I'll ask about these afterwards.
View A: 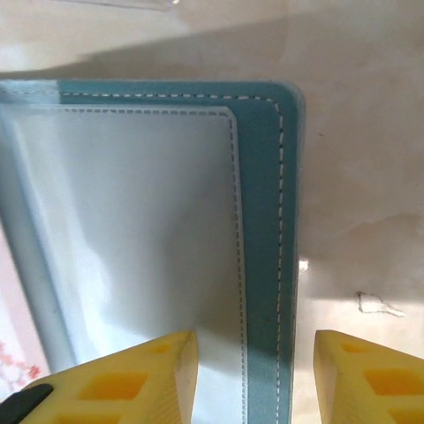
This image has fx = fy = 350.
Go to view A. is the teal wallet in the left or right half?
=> left
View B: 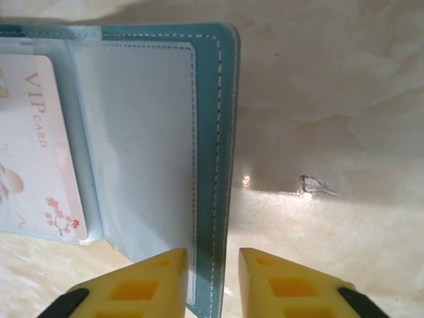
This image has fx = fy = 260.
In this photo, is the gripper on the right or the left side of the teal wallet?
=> right
